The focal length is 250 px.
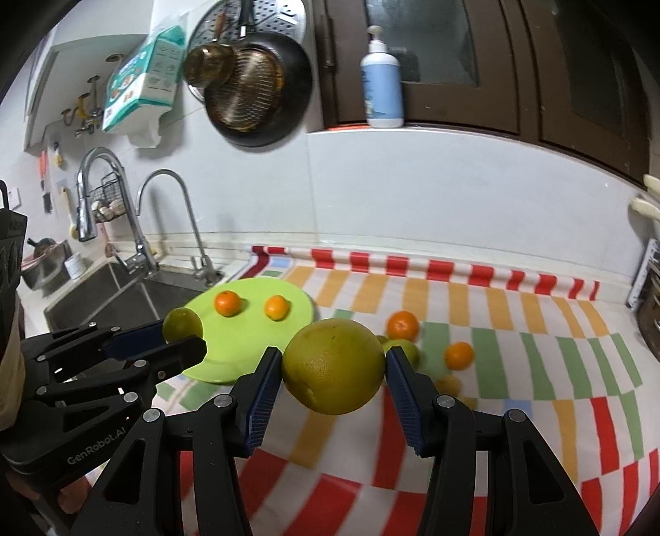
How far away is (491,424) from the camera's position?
6.4cm

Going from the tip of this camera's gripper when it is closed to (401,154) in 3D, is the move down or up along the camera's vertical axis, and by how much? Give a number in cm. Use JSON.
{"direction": "up", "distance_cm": 23.6}

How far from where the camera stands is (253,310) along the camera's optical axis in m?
0.38

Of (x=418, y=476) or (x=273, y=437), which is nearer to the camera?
(x=418, y=476)

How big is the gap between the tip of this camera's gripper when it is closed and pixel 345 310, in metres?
0.24

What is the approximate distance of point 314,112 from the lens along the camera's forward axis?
37.6 cm

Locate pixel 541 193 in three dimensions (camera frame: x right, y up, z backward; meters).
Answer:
(0.336, 0.146, -0.288)

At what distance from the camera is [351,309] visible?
37.0cm

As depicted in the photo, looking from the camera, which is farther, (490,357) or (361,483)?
(490,357)

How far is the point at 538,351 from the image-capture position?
0.25 m

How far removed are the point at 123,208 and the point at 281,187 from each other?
0.61 metres

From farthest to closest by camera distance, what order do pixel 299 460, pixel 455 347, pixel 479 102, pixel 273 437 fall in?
pixel 479 102, pixel 455 347, pixel 273 437, pixel 299 460

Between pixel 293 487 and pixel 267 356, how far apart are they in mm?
154

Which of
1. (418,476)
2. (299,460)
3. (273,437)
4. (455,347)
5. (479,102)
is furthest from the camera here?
(479,102)

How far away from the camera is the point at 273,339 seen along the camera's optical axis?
320 mm

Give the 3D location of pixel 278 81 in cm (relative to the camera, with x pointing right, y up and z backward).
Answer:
(-8.5, 31.0, -29.1)

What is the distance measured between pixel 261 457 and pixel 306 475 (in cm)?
4.6

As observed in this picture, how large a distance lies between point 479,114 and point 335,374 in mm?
466

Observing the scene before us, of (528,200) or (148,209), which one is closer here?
(528,200)

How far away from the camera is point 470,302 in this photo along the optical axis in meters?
0.36

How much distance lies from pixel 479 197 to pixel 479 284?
14.7 centimetres

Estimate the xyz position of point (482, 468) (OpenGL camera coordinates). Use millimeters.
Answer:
(135, -167, -154)

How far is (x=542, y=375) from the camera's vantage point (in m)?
0.22

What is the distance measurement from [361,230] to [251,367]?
0.29 m

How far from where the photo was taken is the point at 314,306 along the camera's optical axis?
38.3 centimetres

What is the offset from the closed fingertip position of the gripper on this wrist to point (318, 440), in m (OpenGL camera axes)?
(-0.015, -0.111, -0.077)

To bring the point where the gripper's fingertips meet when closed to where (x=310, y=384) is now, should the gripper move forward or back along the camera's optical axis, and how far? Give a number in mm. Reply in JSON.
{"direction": "back", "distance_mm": 28}
